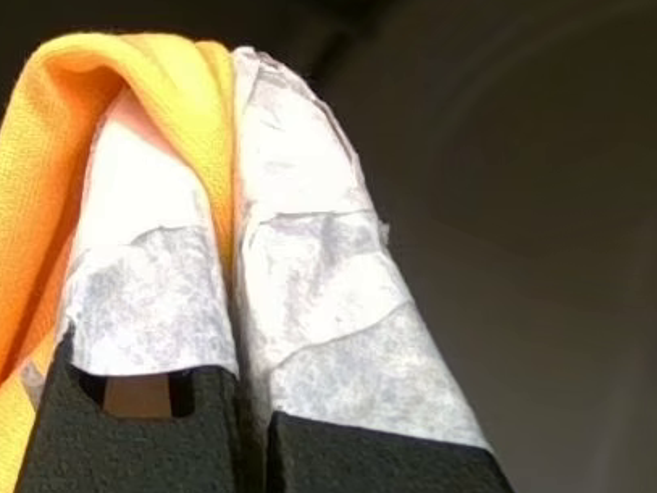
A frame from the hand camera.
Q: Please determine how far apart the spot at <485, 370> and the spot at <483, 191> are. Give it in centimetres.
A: Looks like 12.5 cm.
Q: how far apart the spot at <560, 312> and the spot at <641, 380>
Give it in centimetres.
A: Best guess: 6.4 cm.
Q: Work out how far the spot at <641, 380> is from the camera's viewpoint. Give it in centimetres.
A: 75.1 cm, roughly.
